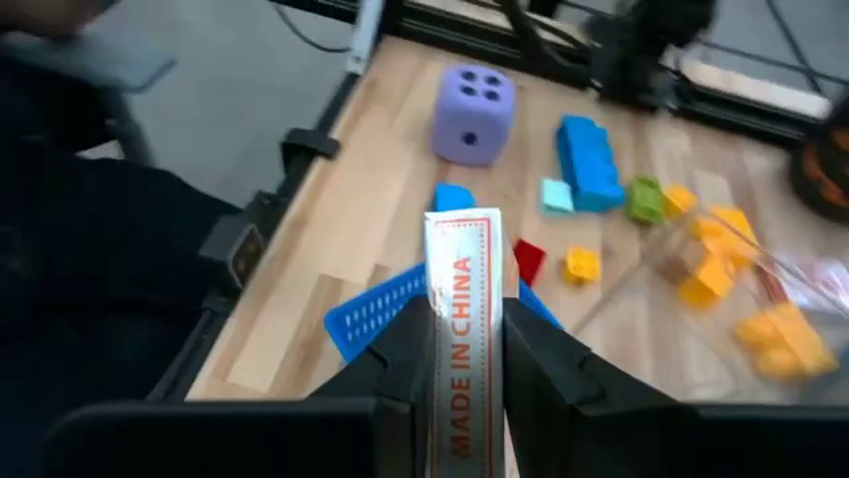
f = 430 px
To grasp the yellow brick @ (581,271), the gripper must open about 3.5 centimeters.
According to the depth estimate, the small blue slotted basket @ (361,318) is 32.2 centimeters from the camera.
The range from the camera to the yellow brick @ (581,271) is 41.6 centimeters.
